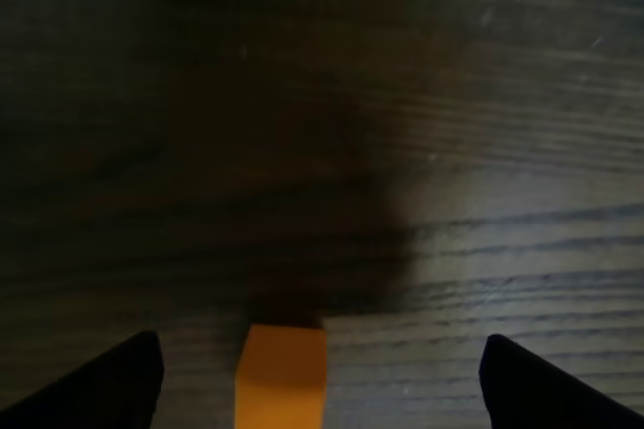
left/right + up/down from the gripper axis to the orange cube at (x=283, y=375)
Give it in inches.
0.4 inches left / 0.5 inches down
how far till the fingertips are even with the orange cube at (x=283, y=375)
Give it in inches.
0.2 inches
